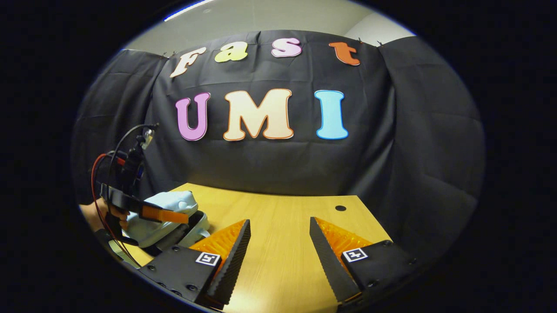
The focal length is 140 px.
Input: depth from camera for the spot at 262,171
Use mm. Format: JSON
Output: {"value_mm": 735}
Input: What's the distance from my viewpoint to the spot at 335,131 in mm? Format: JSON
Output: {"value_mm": 662}
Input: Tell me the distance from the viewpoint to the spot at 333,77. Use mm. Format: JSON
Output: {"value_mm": 622}
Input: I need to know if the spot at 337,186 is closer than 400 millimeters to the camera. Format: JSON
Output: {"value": false}
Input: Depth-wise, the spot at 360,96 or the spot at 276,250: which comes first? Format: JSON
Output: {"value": "spot at 276,250"}
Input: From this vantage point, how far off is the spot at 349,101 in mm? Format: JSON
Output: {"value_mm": 633}
